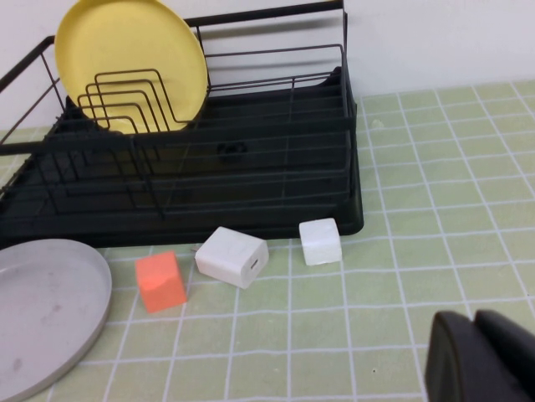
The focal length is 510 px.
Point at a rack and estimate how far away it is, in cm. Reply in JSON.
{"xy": [264, 162], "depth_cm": 61.0}
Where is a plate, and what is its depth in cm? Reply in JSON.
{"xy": [54, 280], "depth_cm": 51.5}
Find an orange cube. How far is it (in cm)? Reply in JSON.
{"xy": [159, 276], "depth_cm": 45.3}
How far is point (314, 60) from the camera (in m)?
0.716
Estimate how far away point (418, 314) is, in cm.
43.7
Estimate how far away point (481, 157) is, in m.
0.590
